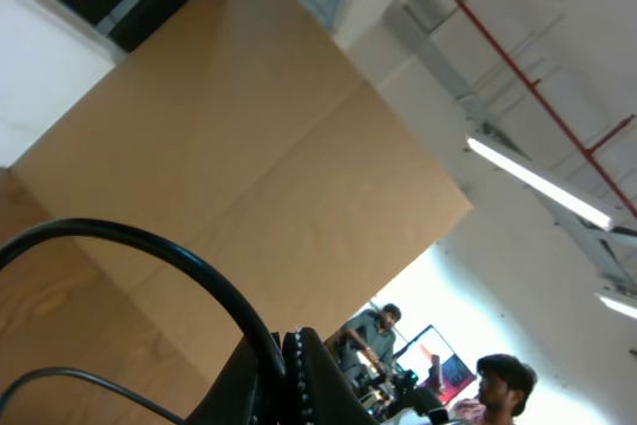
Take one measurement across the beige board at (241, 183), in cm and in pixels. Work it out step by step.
Physical span ≈ 80.8 cm
Opposite edges: (130, 58), (354, 310)
Span in pixels = √((354 - 130)² + (310 - 58)²) = 337 px
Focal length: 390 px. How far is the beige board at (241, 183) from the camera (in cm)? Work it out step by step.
Distance = focal length × physical span / span in pixels = 390 × 80.8 / 337 = 93.5 cm
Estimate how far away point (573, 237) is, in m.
3.603
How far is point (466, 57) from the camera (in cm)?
315.2
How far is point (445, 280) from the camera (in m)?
3.661
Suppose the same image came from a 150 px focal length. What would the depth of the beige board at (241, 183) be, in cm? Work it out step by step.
Distance = focal length × physical span / span in pixels = 150 × 80.8 / 337 = 36.0 cm
